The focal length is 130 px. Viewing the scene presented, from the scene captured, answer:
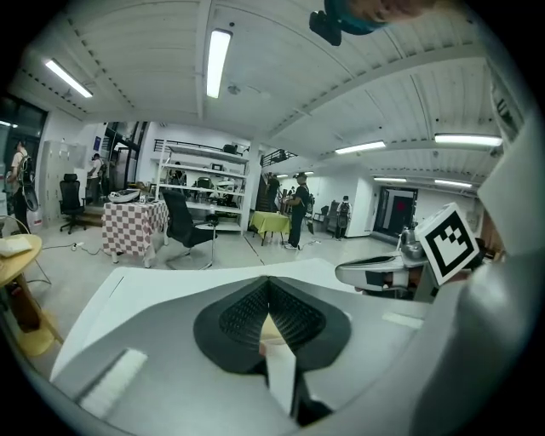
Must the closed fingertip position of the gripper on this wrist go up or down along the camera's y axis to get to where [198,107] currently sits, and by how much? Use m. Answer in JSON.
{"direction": "up", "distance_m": 2.345}

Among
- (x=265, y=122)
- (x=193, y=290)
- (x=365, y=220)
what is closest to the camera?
(x=193, y=290)

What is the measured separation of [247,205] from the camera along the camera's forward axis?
3.458 meters

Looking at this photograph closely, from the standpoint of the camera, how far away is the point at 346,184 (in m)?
4.445

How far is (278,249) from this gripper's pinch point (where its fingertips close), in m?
2.751

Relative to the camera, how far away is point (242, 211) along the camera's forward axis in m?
3.401

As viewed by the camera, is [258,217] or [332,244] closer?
[258,217]

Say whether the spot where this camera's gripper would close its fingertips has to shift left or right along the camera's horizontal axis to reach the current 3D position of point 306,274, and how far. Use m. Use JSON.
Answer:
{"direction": "right", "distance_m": 0.133}

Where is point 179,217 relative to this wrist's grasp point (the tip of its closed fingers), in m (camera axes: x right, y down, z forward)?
(-1.039, -0.032, 1.172)

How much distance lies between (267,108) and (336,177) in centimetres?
373.4

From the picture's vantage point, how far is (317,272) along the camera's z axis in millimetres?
483

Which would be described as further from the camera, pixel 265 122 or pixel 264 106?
pixel 265 122

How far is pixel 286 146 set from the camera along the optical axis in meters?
3.745

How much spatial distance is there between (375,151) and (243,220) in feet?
14.130

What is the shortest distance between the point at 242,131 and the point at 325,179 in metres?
3.809

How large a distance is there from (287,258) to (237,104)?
133.64 inches

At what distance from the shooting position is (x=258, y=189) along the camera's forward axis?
5761 millimetres

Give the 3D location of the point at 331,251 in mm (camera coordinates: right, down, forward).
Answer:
(1599, 939, 3095)

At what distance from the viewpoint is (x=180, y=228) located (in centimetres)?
131.6

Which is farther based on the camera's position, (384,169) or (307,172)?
(307,172)

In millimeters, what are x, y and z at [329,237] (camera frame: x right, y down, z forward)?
(2204, 806, 4530)

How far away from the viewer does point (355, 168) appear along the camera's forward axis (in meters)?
4.084

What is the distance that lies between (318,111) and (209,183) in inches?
103.06

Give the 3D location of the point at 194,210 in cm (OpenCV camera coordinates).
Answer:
(-202.2, -13.2, 315.1)

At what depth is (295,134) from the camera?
3229 mm

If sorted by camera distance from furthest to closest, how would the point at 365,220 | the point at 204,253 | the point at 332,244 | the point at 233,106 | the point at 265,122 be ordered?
the point at 365,220, the point at 332,244, the point at 265,122, the point at 233,106, the point at 204,253

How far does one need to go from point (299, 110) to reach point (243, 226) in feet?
9.840
